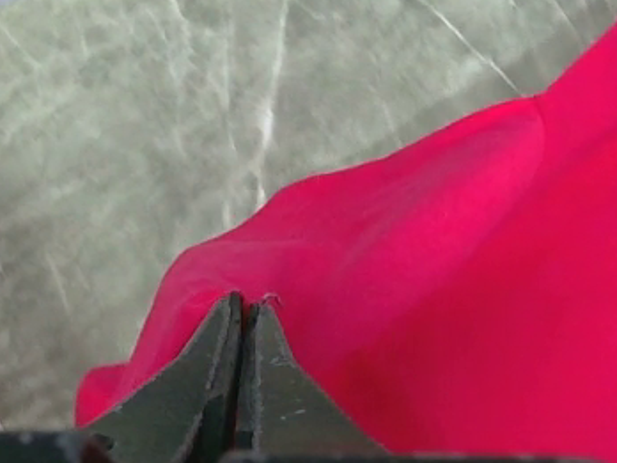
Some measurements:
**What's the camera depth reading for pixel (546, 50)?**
approximately 34.9 centimeters

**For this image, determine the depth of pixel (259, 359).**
approximately 10.7 centimeters

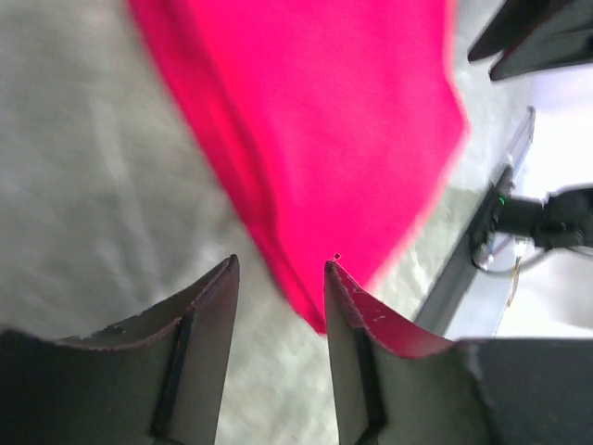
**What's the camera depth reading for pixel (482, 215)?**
approximately 54.0 centimeters

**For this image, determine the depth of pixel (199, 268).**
approximately 16.9 centimeters

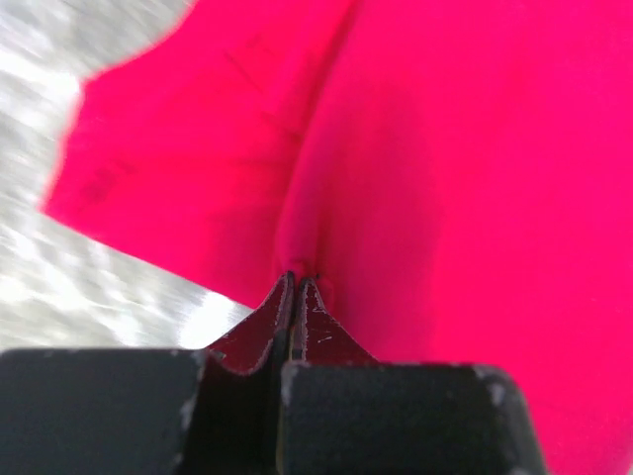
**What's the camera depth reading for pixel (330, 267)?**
approximately 16.3 centimeters

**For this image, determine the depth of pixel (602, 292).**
approximately 16.9 centimeters

